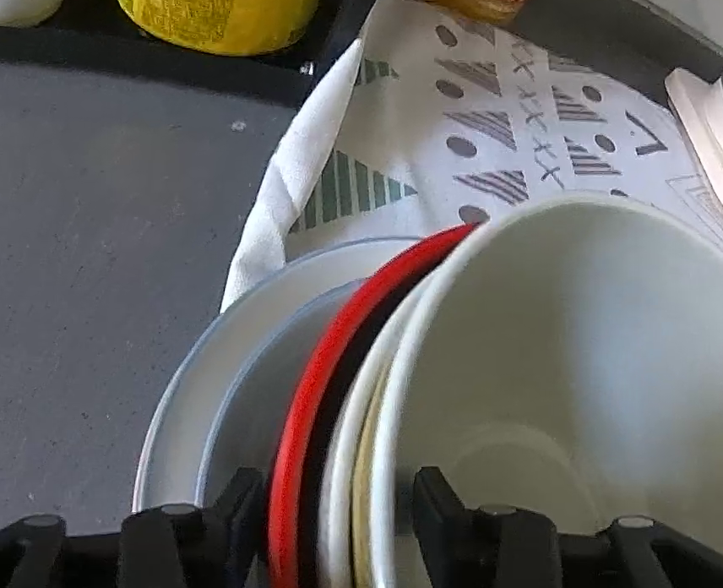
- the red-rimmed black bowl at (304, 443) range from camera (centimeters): 10.6
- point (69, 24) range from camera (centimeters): 26.1
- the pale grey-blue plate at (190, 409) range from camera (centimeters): 16.7
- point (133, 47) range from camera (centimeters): 25.9
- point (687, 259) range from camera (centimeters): 15.1
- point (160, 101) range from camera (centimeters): 27.7
